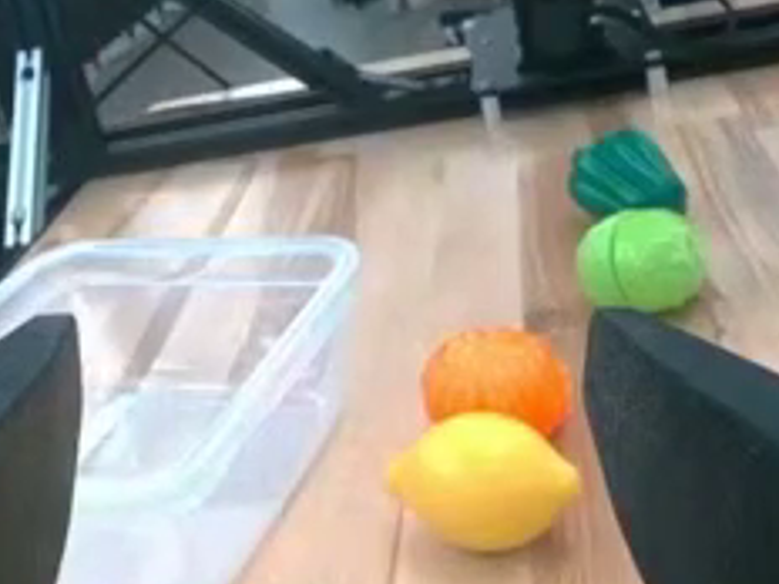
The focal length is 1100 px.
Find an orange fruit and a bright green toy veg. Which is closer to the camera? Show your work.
Orange fruit: at (491, 374), depth ≈ 39.5 cm
Bright green toy veg: at (643, 263), depth ≈ 44.9 cm
Compare the depths: 39.5 < 44.9
Closer: orange fruit
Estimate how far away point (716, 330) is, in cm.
44.3
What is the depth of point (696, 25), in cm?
75.9
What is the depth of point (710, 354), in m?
0.092
